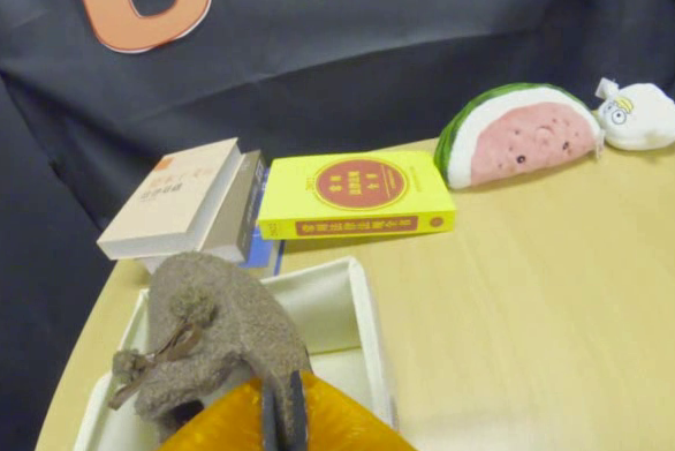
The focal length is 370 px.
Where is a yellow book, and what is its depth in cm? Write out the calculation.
Location: (356, 194)
Edges: (263, 200), (447, 190)
Span in the image = √((447 − 263)² + (200 − 190)²) = 184 px
True span ≈ 26.2 cm
Distance from the camera = focal length × true span ÷ span in the image = 370 × 26.2 ÷ 184 = 52.7 cm
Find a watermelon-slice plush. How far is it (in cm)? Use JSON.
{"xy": [517, 134], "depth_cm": 47.3}
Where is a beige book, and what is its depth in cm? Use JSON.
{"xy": [177, 197], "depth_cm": 52.9}
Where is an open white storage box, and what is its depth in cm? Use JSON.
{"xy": [365, 330], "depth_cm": 21.8}
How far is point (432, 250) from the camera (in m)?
0.464
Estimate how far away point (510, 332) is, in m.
0.318
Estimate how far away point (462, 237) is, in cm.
46.8
